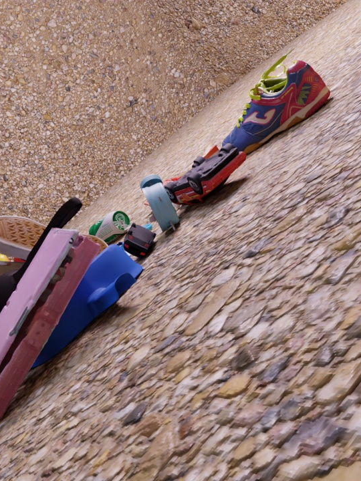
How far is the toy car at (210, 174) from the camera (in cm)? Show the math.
Edges: (170, 200), (239, 150)
Actual size across the view ≈ 12.9 cm
Apparent size = √((239 - 170)² + (200 - 150)²) = 85 px
Focal length ≈ 610 px
Depth = focal length · actual size / apparent size = 610 · 12.9 / 85 = 92.6 cm
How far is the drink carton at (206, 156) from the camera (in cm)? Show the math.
Edges: (166, 187), (219, 148)
Actual size across the view ≈ 11.4 cm
Apparent size = √((219 - 166)² + (187 - 148)²) = 66 px
Depth = focal length · actual size / apparent size = 610 · 11.4 / 66 = 105.4 cm
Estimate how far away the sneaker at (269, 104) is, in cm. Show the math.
Edges: (222, 145), (310, 67)
Actual size across the view ≈ 19.6 cm
Apparent size = √((310 - 222)² + (145 - 67)²) = 118 px
Depth = focal length · actual size / apparent size = 610 · 19.6 / 118 = 101.3 cm
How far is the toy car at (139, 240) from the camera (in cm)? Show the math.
Edges: (139, 225), (139, 258)
Actual size across the view ≈ 5.0 cm
Apparent size = 258 - 225 = 33 px
Depth = focal length · actual size / apparent size = 610 · 5.0 / 33 = 92.4 cm
